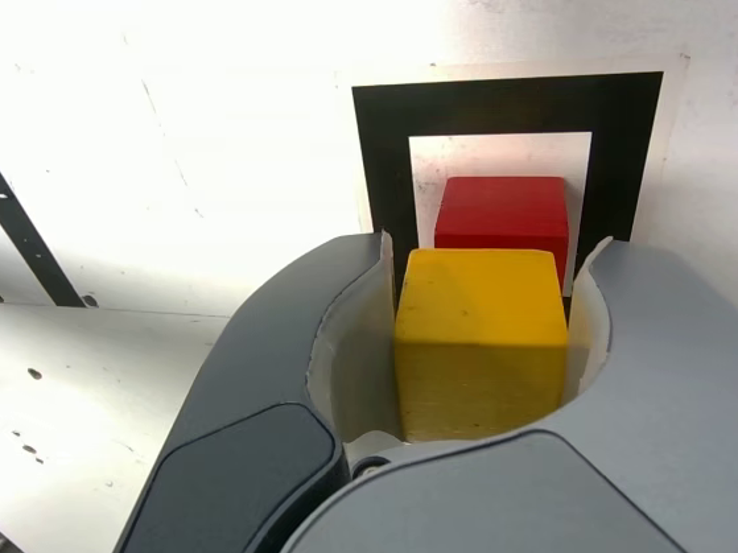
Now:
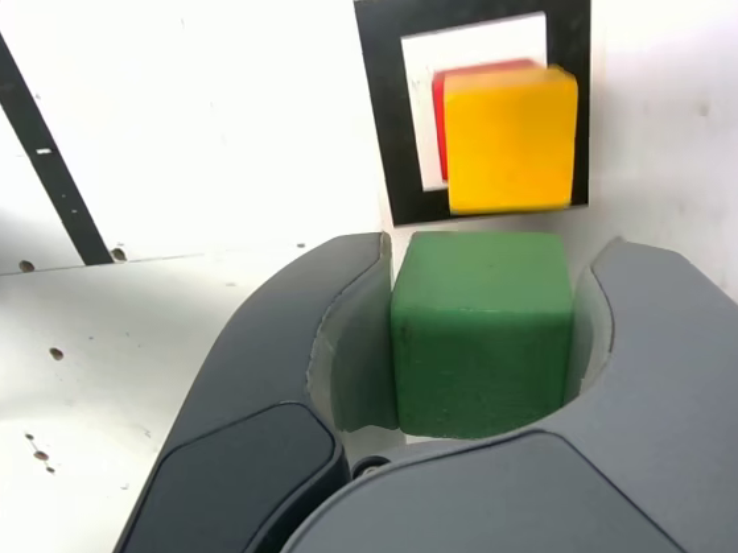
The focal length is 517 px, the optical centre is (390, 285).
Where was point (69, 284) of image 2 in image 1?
[41, 319]
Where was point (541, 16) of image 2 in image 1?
[587, 136]
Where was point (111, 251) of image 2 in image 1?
[82, 297]
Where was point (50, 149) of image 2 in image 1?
[6, 195]
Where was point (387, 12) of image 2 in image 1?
[393, 102]
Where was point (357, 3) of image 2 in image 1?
[356, 89]
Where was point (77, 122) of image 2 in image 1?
[33, 172]
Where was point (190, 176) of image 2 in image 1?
[162, 241]
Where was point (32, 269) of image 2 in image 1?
[1, 301]
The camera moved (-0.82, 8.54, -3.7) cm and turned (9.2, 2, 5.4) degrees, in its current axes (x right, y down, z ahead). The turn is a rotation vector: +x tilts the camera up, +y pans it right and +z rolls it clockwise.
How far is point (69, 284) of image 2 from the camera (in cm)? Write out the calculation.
In image 1: (41, 319)
Lens distortion: small
With the camera's turn undone = (41, 319) rotated by (-9.2, -2, -5.4) degrees = (12, 442)
Parallax in y = 442 - 284 = 158 px
Pixels from centre = 442 - 285 = 157 px
Depth = (focal length * move down - pixels from centre * move ahead) / parallax = (517 * 8.54 - 157 * (-3.7)) / 158 = (4415.18 - (-580.9)) / 158 = 4996.08 / 158 = 31.6 cm
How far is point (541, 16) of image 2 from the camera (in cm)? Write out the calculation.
In image 1: (587, 136)
Lens distortion: small
With the camera's turn undone = (587, 136) rotated by (-9.2, -2, -5.4) degrees = (550, 208)
Parallax in y = 208 - 16 = 192 px
Pixels from centre = 208 - 285 = -77 px
Depth = (focal length * move down - pixels from centre * move ahead) / parallax = (517 * 8.54 - (-77) * (-3.7)) / 192 = (4415.18 - 284.9) / 192 = 4130.28 / 192 = 21.5 cm
